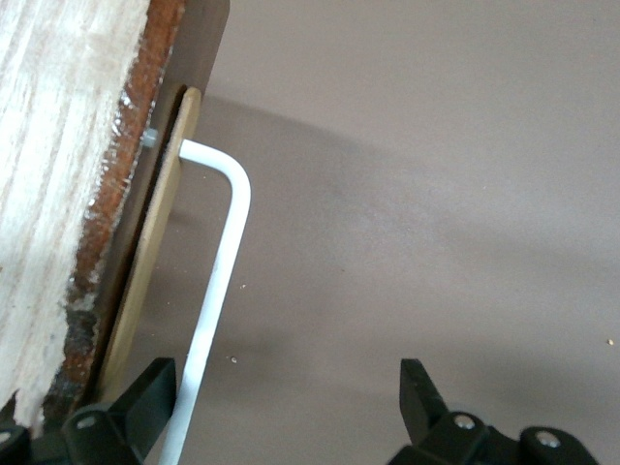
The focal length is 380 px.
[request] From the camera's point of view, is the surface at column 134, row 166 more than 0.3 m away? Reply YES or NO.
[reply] NO
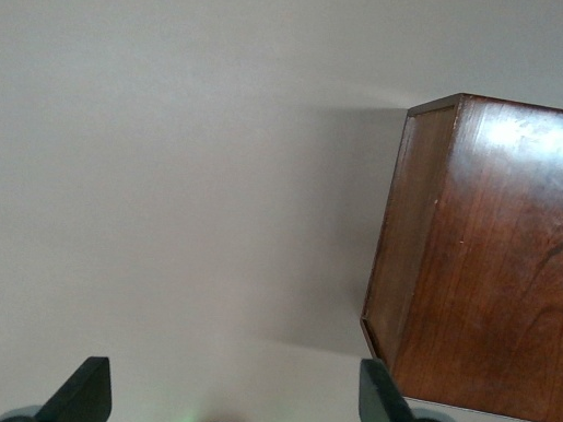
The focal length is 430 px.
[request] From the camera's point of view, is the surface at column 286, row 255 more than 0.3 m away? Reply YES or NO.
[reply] YES
